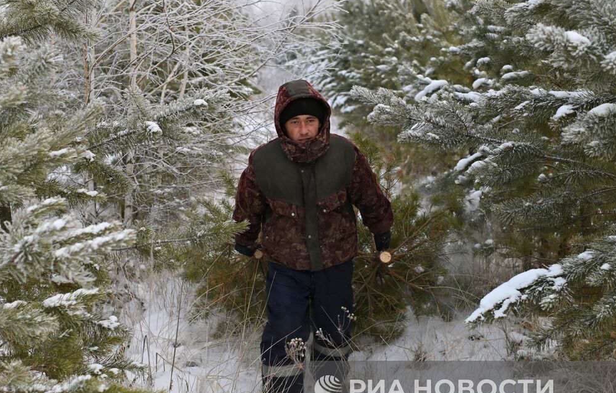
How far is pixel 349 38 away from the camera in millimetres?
9594

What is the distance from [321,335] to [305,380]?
0.91 feet

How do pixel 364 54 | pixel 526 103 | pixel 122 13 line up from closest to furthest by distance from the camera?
1. pixel 526 103
2. pixel 122 13
3. pixel 364 54

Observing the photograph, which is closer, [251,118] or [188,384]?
[188,384]

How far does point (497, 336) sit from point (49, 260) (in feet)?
10.5

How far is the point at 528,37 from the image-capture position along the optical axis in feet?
5.11

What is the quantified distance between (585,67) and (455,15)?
5195mm

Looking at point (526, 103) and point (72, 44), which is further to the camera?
point (72, 44)

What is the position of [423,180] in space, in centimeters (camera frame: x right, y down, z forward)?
(122, -17, 604)

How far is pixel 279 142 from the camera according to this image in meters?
3.20

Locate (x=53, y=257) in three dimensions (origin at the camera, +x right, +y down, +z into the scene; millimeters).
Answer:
(-605, 146, 1341)

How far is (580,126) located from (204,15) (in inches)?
145

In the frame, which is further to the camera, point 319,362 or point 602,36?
point 319,362

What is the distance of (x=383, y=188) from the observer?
406cm

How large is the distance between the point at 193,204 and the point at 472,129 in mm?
2668

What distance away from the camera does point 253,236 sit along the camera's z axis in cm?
335

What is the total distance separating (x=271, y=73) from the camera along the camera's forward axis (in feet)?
52.0

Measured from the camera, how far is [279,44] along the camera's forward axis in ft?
17.2

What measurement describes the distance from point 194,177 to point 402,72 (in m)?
2.23

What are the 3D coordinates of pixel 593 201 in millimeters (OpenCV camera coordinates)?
(1326, 26, 2654)

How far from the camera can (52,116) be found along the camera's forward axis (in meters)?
2.66

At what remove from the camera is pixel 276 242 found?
3.18 meters

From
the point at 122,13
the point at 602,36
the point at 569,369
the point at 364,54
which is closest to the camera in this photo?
the point at 602,36
